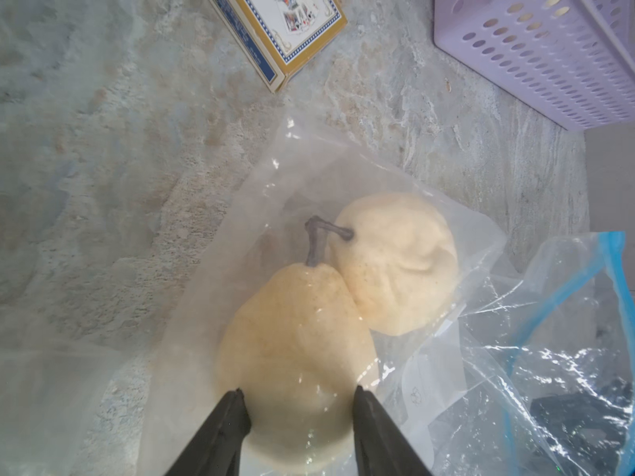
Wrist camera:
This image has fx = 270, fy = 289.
Is the pale yellow pear at column 292, row 350 nearer the camera than the point at column 224, row 151, or is it the reverse? Return JSON.
=> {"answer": "pale yellow pear at column 292, row 350"}
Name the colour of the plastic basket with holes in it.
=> The basket is light purple.
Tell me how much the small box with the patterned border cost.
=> I can't tell what the box cost from the photo.
The point at column 535, row 81 and the point at column 376, row 249: which of them is farther from the lens? Return JSON.
=> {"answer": "point at column 535, row 81"}
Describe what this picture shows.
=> Two pale yellow, pear-like fruits with dark stems lie in or on clear plastic on a mottled grey surface, with the gripper's dark fingers in front of one of them and a purple basket, a small patterned box and a clear bag with a blue edge nearby.
